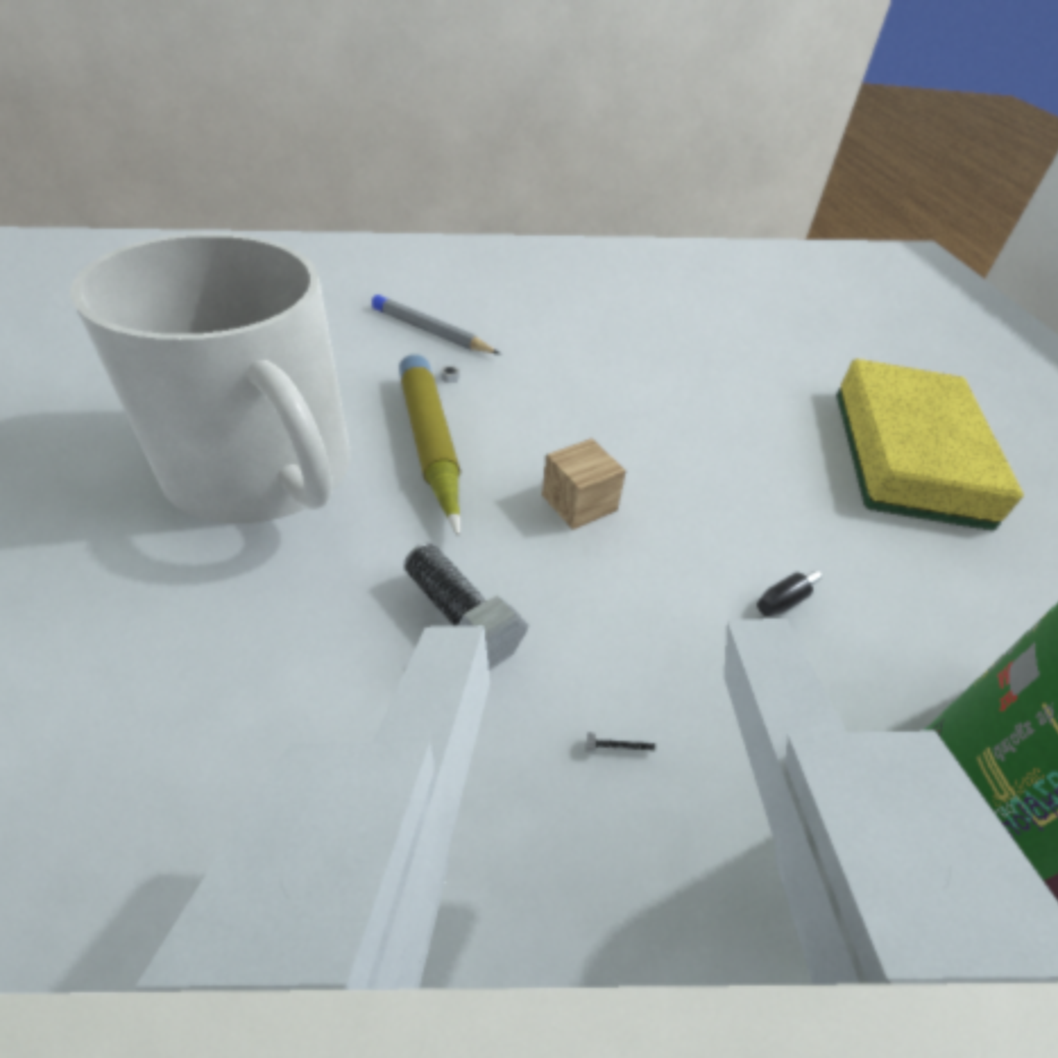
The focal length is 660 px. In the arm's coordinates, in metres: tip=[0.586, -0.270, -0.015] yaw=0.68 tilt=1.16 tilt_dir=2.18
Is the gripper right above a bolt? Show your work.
Bolt: pixel (615, 744)
Going straight down, the gripper lands at: (570, 786)
Gap right in the picture ~ 0.015 m
Gap up in the picture ~ 0.014 m
Picture right, in the arm's axes = (cos(yaw), sin(yaw)) = (cos(0.68), sin(0.68)) = (0.778, 0.629)
Picture up, in the arm's axes = (-sin(yaw), cos(yaw)) = (-0.629, 0.778)
Move = gap right * picture right + gap up * picture up = 0.015 * (0.778, 0.629) + 0.014 * (-0.629, 0.778) = (0.003, 0.020) m
New position = tip + move = (0.586, -0.270) + (0.003, 0.020) = (0.589, -0.250) m
Length of the move = sqrt(0.003**2 + 0.020**2) = 0.02022 m
Lined up (within 0.02 m)? 0.02022 >= 0.02, so no
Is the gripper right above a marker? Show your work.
Marker: pixel (431, 436)
Going straight down, the gripper lands at: (570, 786)
Gap right in the picture ~ -0.069 m
Gap up in the picture ~ 0.156 m
Picture right, in the arm's axes = (cos(yaw), sin(yaw)) = (cos(0.68), sin(0.68)) = (0.778, 0.629)
Picture up, in the arm's axes = (-sin(yaw), cos(yaw)) = (-0.629, 0.778)
Move = gap right * picture right + gap up * picture up = -0.069 * (0.778, 0.629) + 0.156 * (-0.629, 0.778) = (-0.152, 0.078) m
New position = tip + move = (0.586, -0.270) + (-0.152, 0.078) = (0.434, -0.192) m
Length of the move = sqrt((-0.152)**2 + 0.078**2) = 0.171 m
Lined up (within 0.02 m)? 0.171 >= 0.02, so no
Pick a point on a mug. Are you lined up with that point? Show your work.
Mug: pixel (216, 377)
Going straight down, the gripper lands at: (570, 786)
Gap right in the picture ~ -0.133 m
Gap up in the picture ~ 0.109 m
Picture right, in the arm's axes = (cos(yaw), sin(yaw)) = (cos(0.68), sin(0.68)) = (0.778, 0.629)
Picture up, in the arm's axes = (-sin(yaw), cos(yaw)) = (-0.629, 0.778)
Move = gap right * picture right + gap up * picture up = -0.133 * (0.778, 0.629) + 0.109 * (-0.629, 0.778) = (-0.172, 0.001) m
New position = tip + move = (0.586, -0.270) + (-0.172, 0.001) = (0.414, -0.269) m
Length of the move = sqrt((-0.172)**2 + 0.001**2) = 0.172 m
Lined up (within 0.02 m)? 0.172 >= 0.02, so no
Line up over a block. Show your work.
Block: pixel (583, 483)
Going straight down, the gripper lands at: (570, 786)
Gap right in the picture ~ 0.001 m
Gap up in the picture ~ 0.122 m
Picture right, in the arm's axes = (cos(yaw), sin(yaw)) = (cos(0.68), sin(0.68)) = (0.778, 0.629)
Picture up, in the arm's axes = (-sin(yaw), cos(yaw)) = (-0.629, 0.778)
Move = gap right * picture right + gap up * picture up = 0.001 * (0.778, 0.629) + 0.122 * (-0.629, 0.778) = (-0.076, 0.096) m
New position = tip + move = (0.586, -0.270) + (-0.076, 0.096) = (0.510, -0.174) m
Length of the move = sqrt((-0.076)**2 + 0.096**2) = 0.122 m
Lined up to begin with (within 0.02 m)? 0.122 >= 0.02, so no
